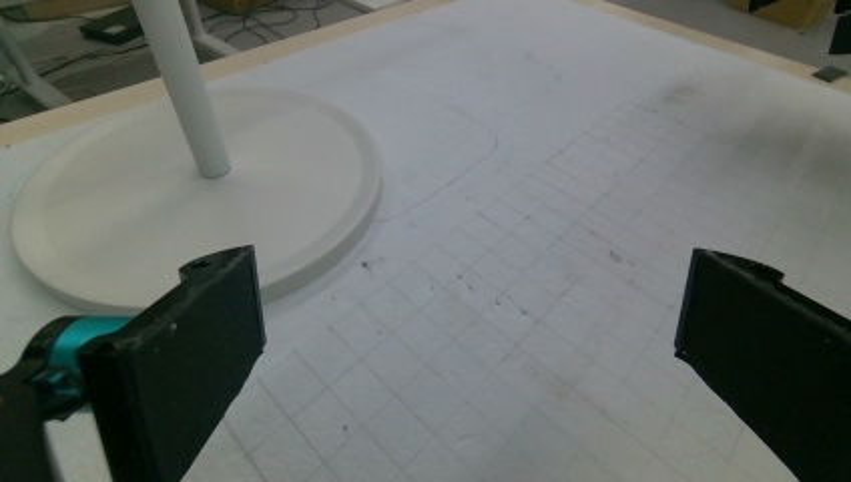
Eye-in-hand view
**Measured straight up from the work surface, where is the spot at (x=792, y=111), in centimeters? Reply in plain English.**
Its height is 0.0 cm.

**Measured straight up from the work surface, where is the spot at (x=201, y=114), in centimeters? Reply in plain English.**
Its height is 5.2 cm.

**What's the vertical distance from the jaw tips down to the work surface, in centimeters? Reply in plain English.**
I'd estimate 10.1 cm.

